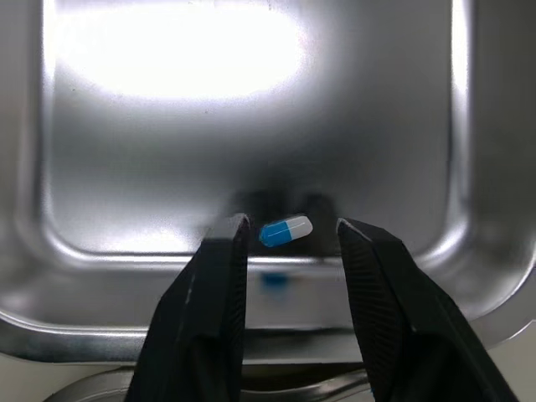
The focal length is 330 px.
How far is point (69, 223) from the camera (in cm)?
12.2
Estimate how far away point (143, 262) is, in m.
0.123
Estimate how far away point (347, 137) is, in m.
0.125
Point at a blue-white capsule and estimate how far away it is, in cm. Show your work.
Pixel: (281, 232)
Endpoints: (259, 239), (309, 222)
Span in the image = √((309 - 259)² + (239 - 222)²) = 53 px
Physical span ≈ 1.9 cm
Depth = focal length × physical span / span in the image = 330 × 1.9 / 53 = 11.8 cm
